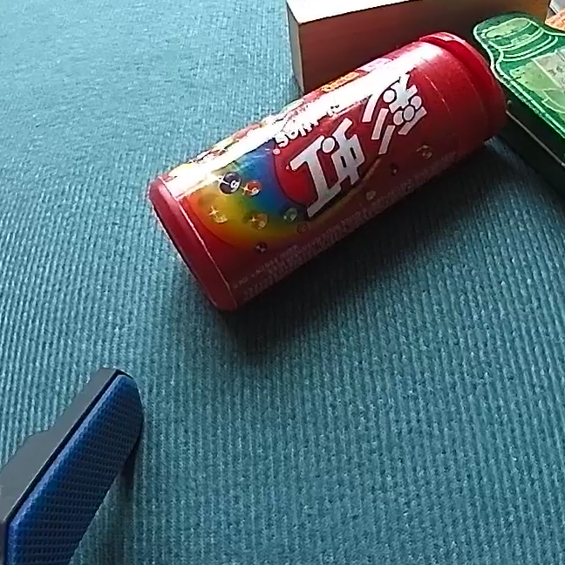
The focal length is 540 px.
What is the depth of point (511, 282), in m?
0.129
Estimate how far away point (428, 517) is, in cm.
9.7
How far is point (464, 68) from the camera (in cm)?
13.6
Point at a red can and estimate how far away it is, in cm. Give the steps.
Position in the image: (293, 182)
Opposite edges: (299, 100), (368, 218)
Span in the image = √((368 - 299)² + (218 - 100)²) = 137 px
Actual span ≈ 3.2 cm
Depth = focal length · actual span / span in the image = 540 · 3.2 / 137 = 12.6 cm
